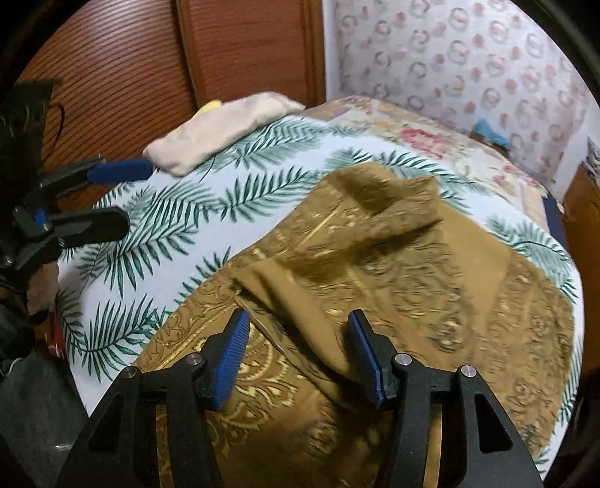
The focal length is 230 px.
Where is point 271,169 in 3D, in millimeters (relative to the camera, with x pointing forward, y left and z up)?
(243, 27, 101)

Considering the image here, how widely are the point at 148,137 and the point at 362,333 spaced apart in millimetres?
827

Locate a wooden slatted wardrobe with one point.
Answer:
(150, 64)

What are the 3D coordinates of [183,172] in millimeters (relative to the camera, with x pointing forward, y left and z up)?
(252, 140, 111)

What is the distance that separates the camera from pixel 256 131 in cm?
31.2

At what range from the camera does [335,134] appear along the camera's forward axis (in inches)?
11.83

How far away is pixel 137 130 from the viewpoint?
1.739 ft

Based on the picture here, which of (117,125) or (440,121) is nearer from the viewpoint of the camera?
(117,125)

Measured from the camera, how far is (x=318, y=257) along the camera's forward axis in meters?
0.131

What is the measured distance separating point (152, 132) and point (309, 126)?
23.51 inches

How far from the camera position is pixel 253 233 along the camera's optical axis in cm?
18.5

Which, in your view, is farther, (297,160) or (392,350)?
(297,160)

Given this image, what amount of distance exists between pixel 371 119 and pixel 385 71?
3.410 ft

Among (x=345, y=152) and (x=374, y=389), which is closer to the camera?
(x=374, y=389)

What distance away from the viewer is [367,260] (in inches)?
5.60

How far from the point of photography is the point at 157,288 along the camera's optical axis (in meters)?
0.158

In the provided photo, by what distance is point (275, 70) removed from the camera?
2.598 ft

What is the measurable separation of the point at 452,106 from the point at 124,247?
81.15 inches
